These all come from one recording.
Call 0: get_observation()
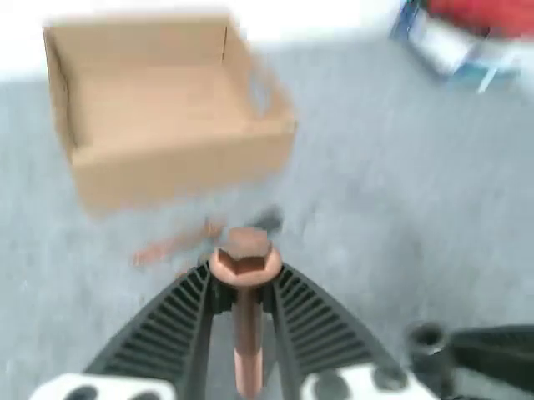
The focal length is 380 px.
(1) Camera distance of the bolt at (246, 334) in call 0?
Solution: 13.0cm.
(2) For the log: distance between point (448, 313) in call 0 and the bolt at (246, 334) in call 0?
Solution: 26.7cm.
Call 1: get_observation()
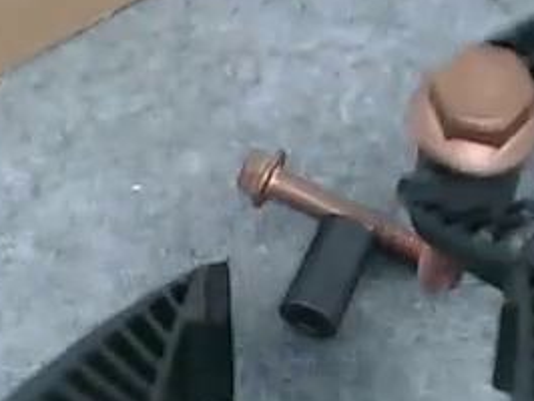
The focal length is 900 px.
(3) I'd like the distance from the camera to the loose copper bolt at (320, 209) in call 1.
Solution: 28.6cm.
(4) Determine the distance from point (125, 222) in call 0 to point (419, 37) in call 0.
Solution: 50.8cm.
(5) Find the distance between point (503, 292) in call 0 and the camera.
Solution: 35.6cm.
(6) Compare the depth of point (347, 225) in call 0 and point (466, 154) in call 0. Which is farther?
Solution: Point (466, 154) in call 0.
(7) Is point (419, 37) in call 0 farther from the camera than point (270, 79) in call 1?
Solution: Yes.
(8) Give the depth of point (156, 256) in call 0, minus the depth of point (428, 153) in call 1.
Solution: 16.7cm.
